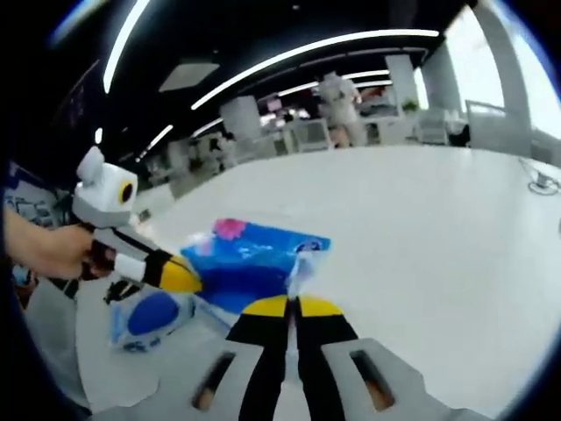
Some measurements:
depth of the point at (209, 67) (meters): 2.29
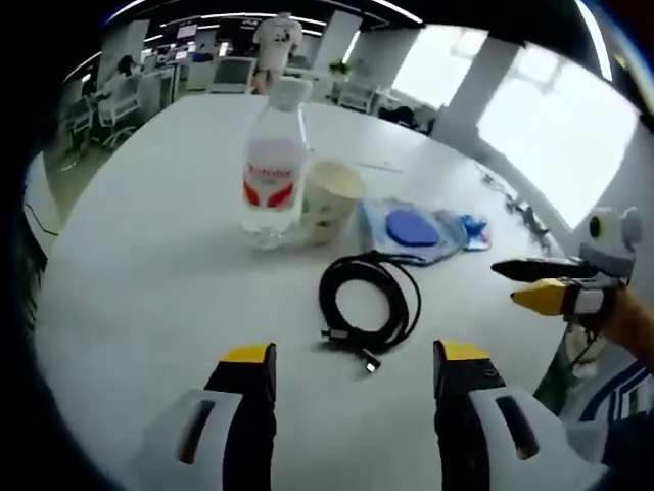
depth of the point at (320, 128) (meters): 0.55
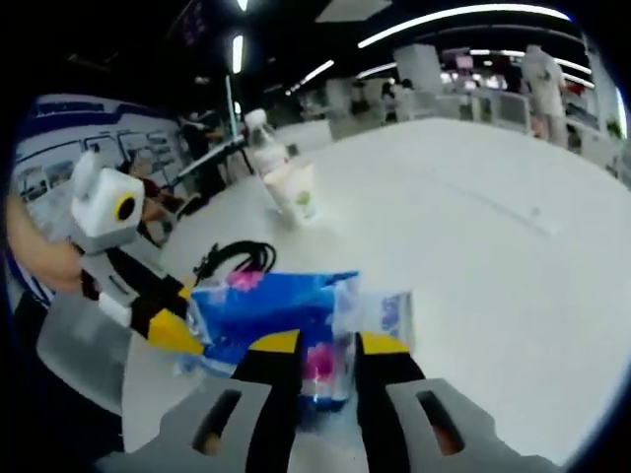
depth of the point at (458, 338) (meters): 0.11
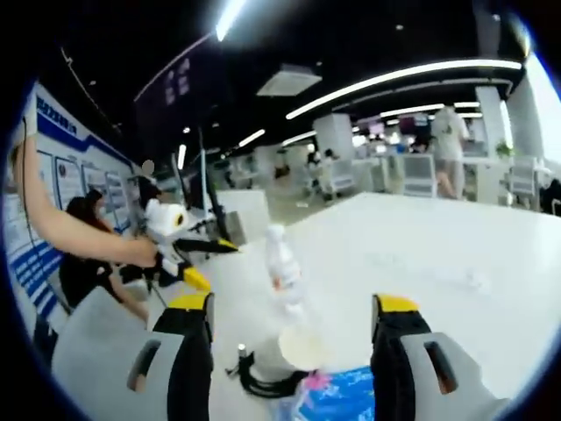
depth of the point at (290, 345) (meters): 0.17
